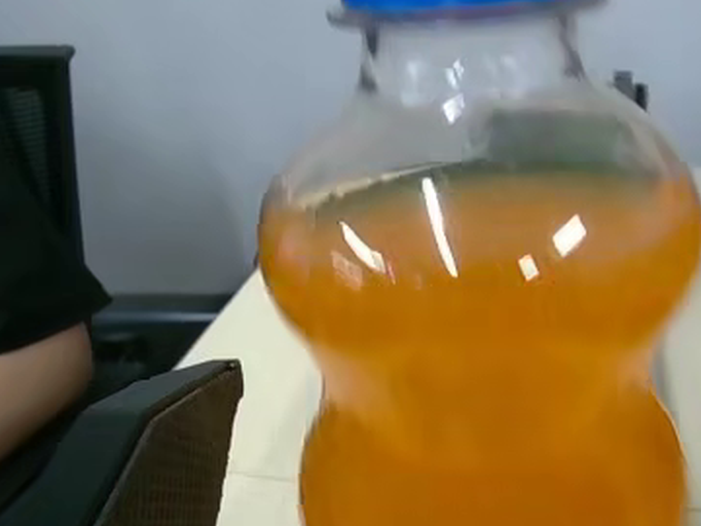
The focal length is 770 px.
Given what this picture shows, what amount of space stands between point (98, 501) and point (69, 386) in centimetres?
50.4

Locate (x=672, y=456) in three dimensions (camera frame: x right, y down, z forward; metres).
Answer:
(0.054, 0.032, 0.122)

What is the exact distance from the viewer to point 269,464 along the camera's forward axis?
380mm

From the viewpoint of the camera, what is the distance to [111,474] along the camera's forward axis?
0.220 ft

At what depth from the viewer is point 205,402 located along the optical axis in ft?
0.30

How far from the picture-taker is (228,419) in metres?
0.10

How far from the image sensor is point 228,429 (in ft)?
0.32

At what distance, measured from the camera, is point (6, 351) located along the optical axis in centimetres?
50.3

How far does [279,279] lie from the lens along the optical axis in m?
0.11

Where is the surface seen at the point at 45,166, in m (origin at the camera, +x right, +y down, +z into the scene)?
(-0.279, -0.088, 0.751)

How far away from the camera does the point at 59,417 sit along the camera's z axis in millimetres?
540

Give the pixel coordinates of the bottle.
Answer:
(478, 437)
